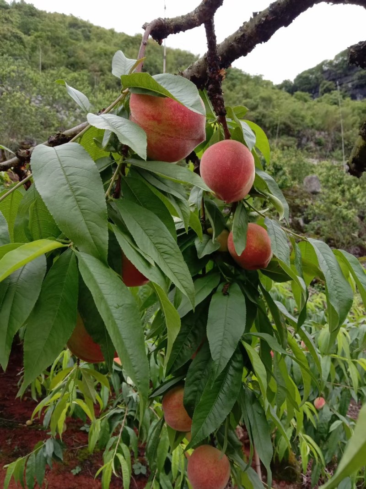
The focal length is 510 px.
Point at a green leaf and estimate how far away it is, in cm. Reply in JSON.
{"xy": [118, 317], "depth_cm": 38.6}
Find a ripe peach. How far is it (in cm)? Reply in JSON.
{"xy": [167, 126], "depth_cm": 50.9}
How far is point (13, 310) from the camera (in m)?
0.41
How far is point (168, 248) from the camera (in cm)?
46.7
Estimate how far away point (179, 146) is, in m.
0.53
